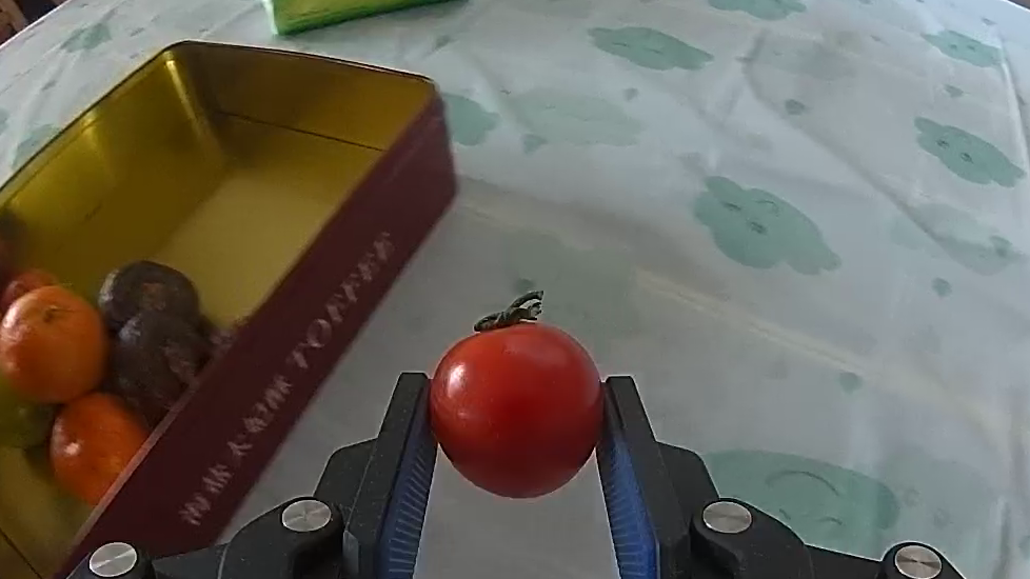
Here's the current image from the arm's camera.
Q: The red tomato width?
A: 1.2 inches.
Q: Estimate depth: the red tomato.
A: 4.0 inches.
